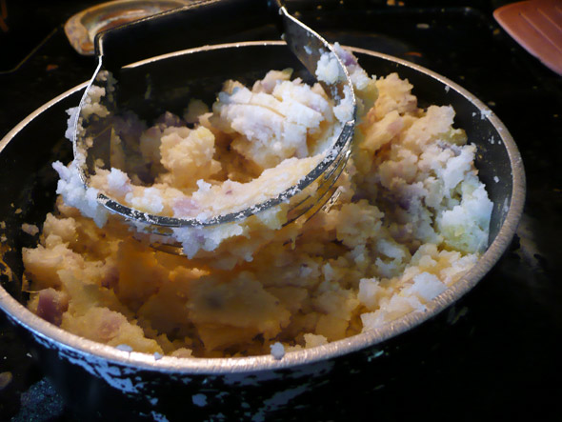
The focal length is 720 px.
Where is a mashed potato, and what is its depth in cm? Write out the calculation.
Pixel: (259, 254)
Endpoints: (27, 289), (476, 174)
Size in pixels = √((476 - 27)² + (289 - 174)²) = 463 px
Physical size ≈ 17.5 cm
Distance from the camera = focal length · physical size / size in pixels = 720 · 17.5 / 463 = 27.2 cm
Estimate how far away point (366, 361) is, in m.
0.213
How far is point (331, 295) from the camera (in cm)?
26.3
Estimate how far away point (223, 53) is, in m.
0.330
